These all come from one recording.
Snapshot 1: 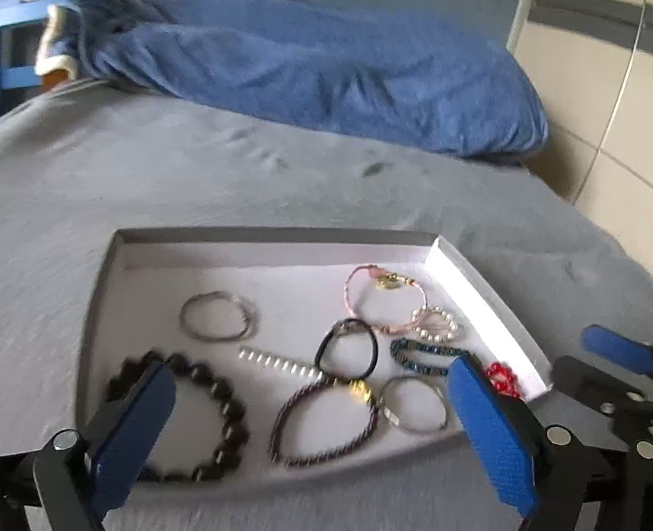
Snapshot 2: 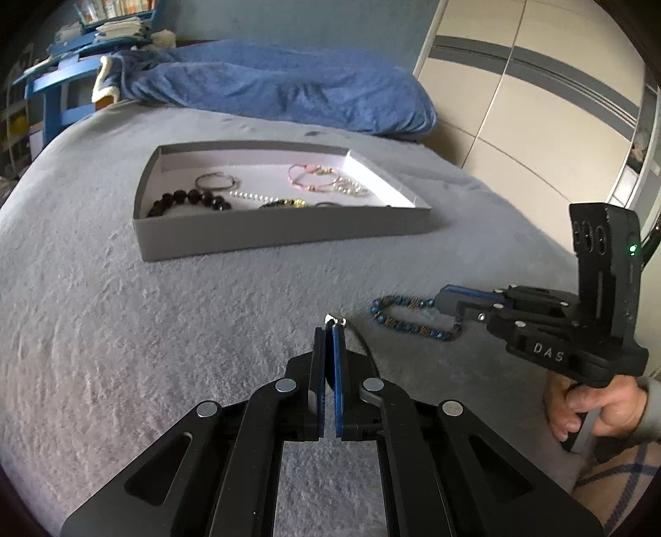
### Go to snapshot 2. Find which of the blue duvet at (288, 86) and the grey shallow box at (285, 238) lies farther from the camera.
The blue duvet.

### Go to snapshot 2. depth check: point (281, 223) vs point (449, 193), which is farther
Point (449, 193).

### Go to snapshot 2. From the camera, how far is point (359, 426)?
About 0.065 metres.

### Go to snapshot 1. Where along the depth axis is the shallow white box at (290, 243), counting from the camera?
About 0.289 metres.

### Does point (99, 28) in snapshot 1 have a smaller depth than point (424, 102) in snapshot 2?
Yep.

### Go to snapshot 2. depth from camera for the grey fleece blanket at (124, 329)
About 0.109 metres.

